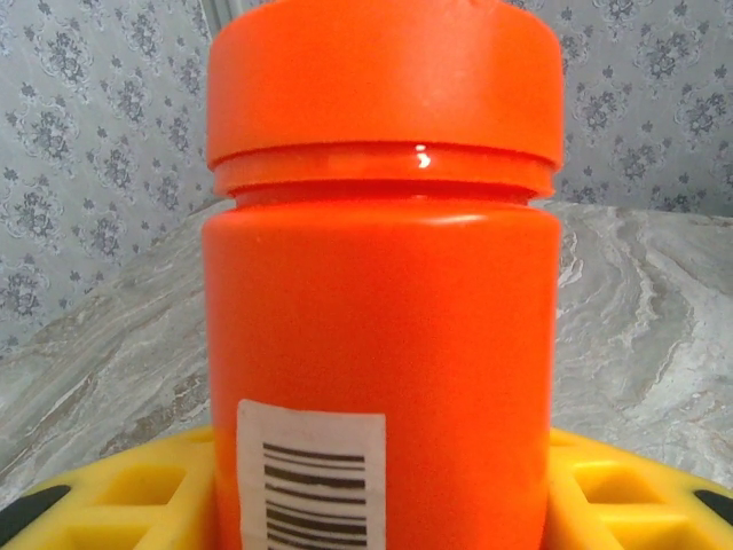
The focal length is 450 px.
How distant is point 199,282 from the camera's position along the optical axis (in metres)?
0.518

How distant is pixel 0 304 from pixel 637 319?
62.8cm

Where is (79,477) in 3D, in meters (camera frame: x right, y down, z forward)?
(-0.042, 0.029, 0.064)

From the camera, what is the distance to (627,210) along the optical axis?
560mm

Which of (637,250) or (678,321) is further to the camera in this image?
(637,250)

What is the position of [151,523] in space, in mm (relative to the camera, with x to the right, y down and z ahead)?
(-27, 31, 55)

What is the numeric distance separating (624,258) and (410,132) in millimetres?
514

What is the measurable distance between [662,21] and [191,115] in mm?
615

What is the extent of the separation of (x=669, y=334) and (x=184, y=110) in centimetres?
65.8

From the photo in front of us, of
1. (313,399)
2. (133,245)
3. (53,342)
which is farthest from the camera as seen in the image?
(133,245)

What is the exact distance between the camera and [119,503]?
0.064 m

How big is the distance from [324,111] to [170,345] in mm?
447

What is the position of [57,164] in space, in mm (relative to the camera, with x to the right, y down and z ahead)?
(-347, -123, 491)

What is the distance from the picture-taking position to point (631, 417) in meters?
0.333

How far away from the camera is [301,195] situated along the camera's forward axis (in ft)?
0.160

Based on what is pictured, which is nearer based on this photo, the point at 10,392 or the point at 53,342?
the point at 10,392

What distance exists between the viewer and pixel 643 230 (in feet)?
1.708

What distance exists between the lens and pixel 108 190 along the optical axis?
0.550m

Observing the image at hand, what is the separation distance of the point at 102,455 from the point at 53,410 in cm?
8.2

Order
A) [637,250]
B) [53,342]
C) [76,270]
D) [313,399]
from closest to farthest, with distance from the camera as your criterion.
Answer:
[313,399] → [53,342] → [637,250] → [76,270]

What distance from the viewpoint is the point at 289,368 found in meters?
0.049

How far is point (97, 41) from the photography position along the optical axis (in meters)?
0.514
